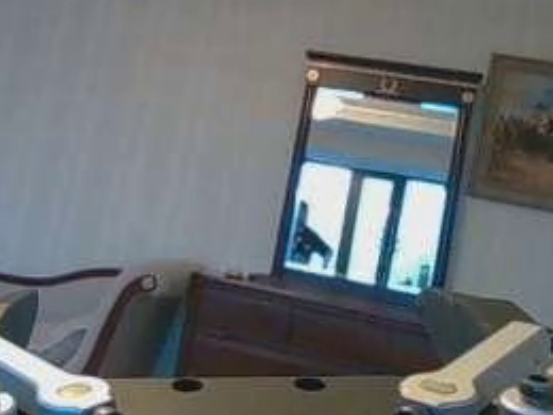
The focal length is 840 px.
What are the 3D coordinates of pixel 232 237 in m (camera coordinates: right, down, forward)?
(-0.195, 0.124, 3.676)

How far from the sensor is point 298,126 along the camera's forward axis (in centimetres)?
363.6

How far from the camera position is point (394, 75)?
359.1cm

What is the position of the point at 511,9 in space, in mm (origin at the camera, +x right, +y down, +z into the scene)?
(982, -836, 3567)

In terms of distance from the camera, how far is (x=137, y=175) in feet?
12.330

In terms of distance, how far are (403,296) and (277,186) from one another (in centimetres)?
68.9

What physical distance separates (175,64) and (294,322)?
1.335m

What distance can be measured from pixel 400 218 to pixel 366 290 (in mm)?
328

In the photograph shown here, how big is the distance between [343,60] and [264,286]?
3.482ft

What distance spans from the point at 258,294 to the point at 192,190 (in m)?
0.736

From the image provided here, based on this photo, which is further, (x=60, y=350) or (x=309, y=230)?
(x=309, y=230)

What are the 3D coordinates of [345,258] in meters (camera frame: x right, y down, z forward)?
(0.278, 0.204, 3.574)

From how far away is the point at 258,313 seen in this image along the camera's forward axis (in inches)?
124.76

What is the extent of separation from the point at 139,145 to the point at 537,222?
171.1cm

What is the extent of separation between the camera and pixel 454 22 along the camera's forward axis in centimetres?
360.0

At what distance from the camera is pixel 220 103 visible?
3.723 m

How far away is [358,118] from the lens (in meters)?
3.599

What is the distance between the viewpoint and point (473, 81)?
354.7 centimetres

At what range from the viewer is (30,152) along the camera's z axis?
3.839 m

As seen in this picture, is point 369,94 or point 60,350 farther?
point 369,94
